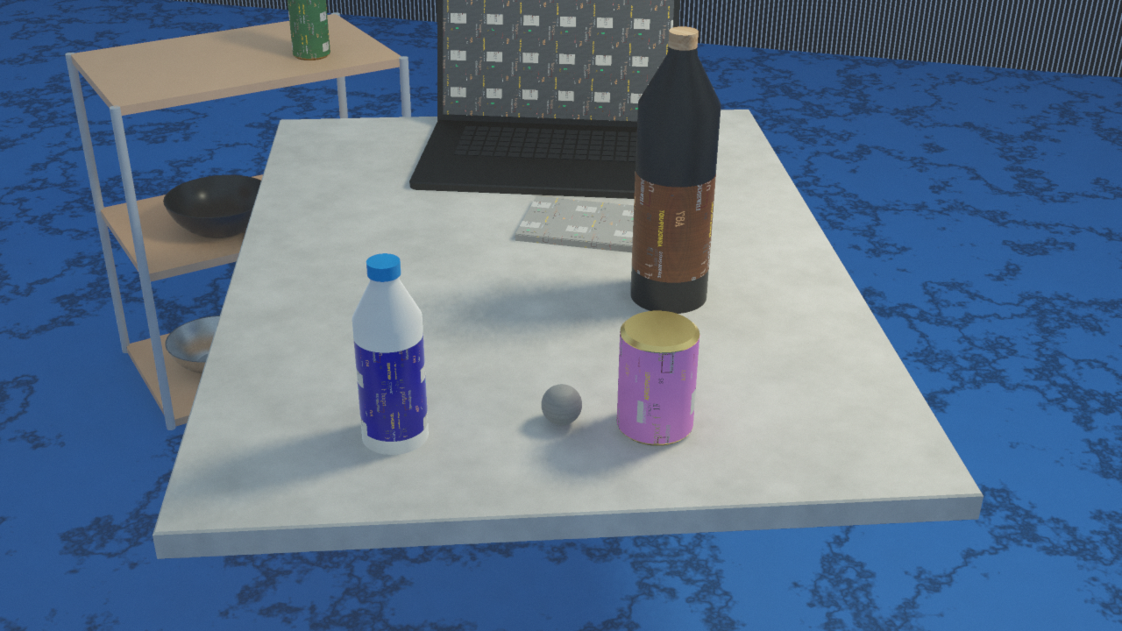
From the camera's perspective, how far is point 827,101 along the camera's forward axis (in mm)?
3854

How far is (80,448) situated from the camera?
225.1 cm

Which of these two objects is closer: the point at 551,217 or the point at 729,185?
the point at 551,217

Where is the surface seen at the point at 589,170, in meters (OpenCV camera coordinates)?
(0.039, -0.200, 1.734)

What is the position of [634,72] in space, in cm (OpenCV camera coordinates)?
(10.8, -36.0, 185.5)

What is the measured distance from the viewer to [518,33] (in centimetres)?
185.2

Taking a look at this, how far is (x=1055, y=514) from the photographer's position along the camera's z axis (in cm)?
210.8

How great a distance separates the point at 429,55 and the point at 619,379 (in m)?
3.20

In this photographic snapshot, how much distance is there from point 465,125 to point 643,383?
2.729ft

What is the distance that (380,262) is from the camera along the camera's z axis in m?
1.11

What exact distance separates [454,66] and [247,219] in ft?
1.89

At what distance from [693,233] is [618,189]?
0.33m

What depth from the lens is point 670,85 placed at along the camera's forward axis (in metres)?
1.30

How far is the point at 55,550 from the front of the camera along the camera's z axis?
2.01m

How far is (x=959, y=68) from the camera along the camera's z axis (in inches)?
162.72

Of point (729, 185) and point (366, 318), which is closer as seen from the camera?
point (366, 318)

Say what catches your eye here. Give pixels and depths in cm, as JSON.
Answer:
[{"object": "laptop", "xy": [542, 95], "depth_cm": 187.5}, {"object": "ball", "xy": [561, 404], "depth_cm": 119.3}]

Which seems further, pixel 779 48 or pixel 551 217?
pixel 779 48
